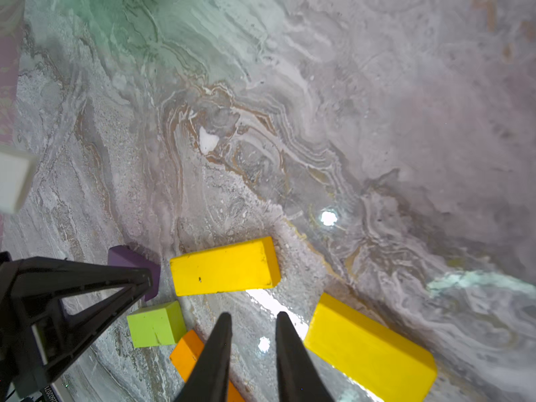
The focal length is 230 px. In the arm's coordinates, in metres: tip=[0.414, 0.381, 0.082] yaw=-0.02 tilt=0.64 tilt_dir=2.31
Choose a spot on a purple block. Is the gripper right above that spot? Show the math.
Purple block: pixel (122, 257)
Going straight down, the gripper lands at: (297, 275)
Gap right in the picture ≈ -0.170 m
Gap up in the picture ≈ -0.006 m (measured parallel to the ground, though from here the point appears above the landing spot)
Picture right, in the arm's axes = (cos(yaw), sin(yaw)) = (cos(-0.02), sin(-0.02)) = (1.000, -0.020)
Picture up, in the arm's axes = (-sin(yaw), cos(yaw)) = (0.020, 1.000)
Move = gap right × picture right + gap up × picture up = -0.170 × (1.000, -0.020) + (-0.006) × (0.020, 1.000) = (-0.170, -0.003) m
New position = tip + move = (0.414, 0.381) + (-0.170, -0.003) = (0.244, 0.378) m
Length of the move = √((-0.170)² + (-0.003)²) = 0.170 m
Lined up (within 0.02 m)? 0.170 ≥ 0.02, so no
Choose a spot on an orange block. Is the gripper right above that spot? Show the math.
Orange block: pixel (189, 348)
Going straight down, the gripper lands at: (297, 275)
Gap right in the picture ≈ -0.088 m
Gap up in the picture ≈ -0.067 m
Picture right, in the arm's axes = (cos(yaw), sin(yaw)) = (cos(-0.02), sin(-0.02)) = (1.000, -0.020)
Picture up, in the arm's axes = (-sin(yaw), cos(yaw)) = (0.020, 1.000)
Move = gap right × picture right + gap up × picture up = -0.088 × (1.000, -0.020) + (-0.067) × (0.020, 1.000) = (-0.089, -0.065) m
New position = tip + move = (0.414, 0.381) + (-0.089, -0.065) = (0.325, 0.316) m
Length of the move = √((-0.089)² + (-0.065)²) = 0.110 m
Lined up (within 0.02 m)? 0.110 ≥ 0.02, so no
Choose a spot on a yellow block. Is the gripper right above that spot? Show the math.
Yellow block: pixel (379, 359)
Going straight down, the gripper lands at: (297, 275)
Gap right in the picture ≈ 0.049 m
Gap up in the picture ≈ -0.030 m
Picture right, in the arm's axes = (cos(yaw), sin(yaw)) = (cos(-0.02), sin(-0.02)) = (1.000, -0.020)
Picture up, in the arm's axes = (-sin(yaw), cos(yaw)) = (0.020, 1.000)
Move = gap right × picture right + gap up × picture up = 0.049 × (1.000, -0.020) + (-0.030) × (0.020, 1.000) = (0.048, -0.031) m
New position = tip + move = (0.414, 0.381) + (0.048, -0.031) = (0.462, 0.350) m
Length of the move = √(0.048² + (-0.031)²) = 0.057 m
Lined up (within 0.02 m)? 0.057 ≥ 0.02, so no
